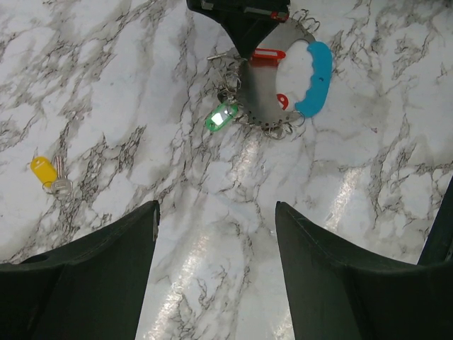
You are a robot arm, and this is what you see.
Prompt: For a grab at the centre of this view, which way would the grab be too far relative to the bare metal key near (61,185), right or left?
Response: right

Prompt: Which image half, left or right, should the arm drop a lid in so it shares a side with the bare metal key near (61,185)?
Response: left

